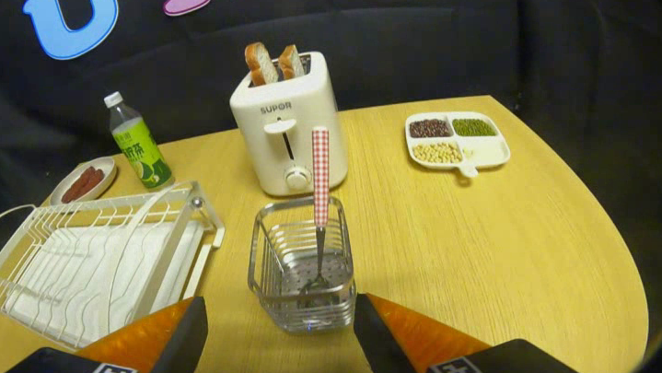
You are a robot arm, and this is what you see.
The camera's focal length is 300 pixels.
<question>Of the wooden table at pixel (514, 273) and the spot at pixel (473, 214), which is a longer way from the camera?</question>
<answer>the spot at pixel (473, 214)</answer>
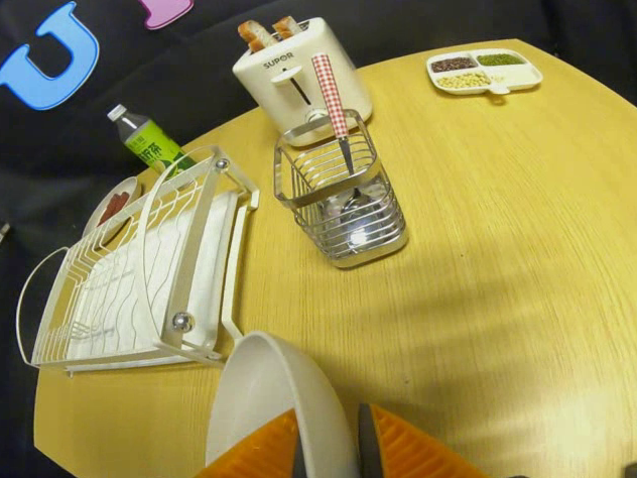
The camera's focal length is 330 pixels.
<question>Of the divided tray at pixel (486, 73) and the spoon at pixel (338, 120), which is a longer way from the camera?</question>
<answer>the divided tray</answer>
